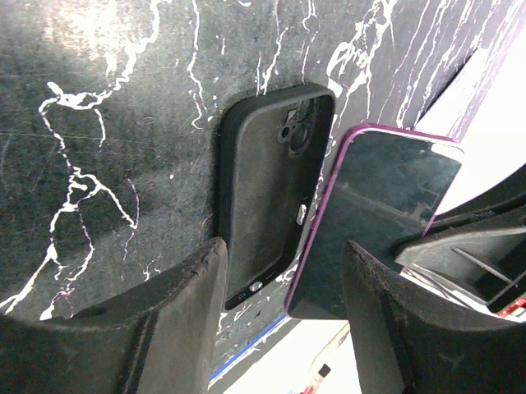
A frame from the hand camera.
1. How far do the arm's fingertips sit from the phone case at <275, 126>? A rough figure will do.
The separation between the fingertips and the phone case at <275, 126> measures 7 cm.
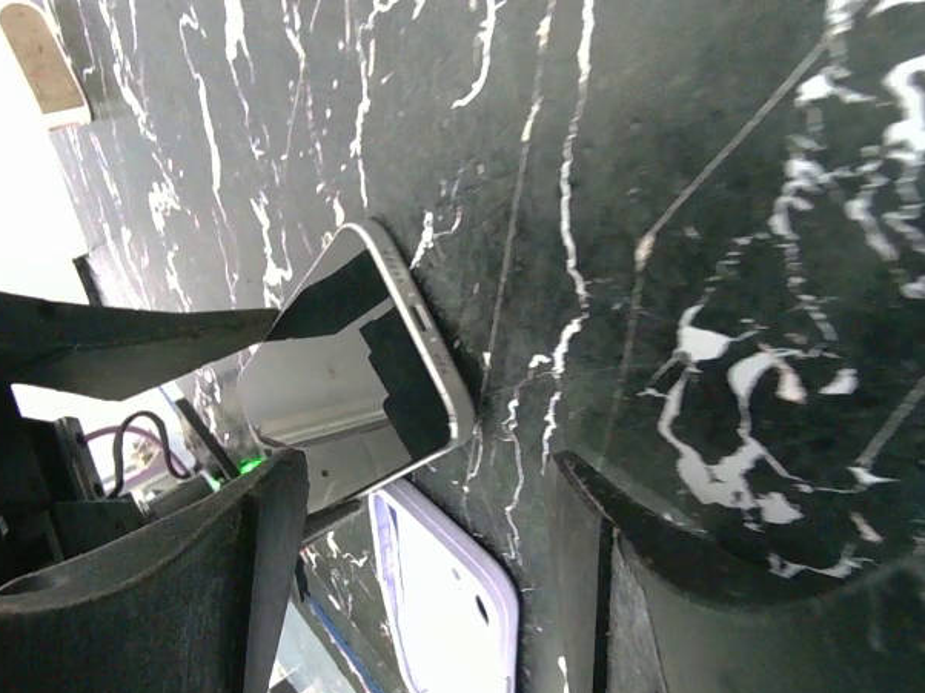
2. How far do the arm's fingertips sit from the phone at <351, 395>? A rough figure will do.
The separation between the fingertips and the phone at <351, 395> measures 10 cm.
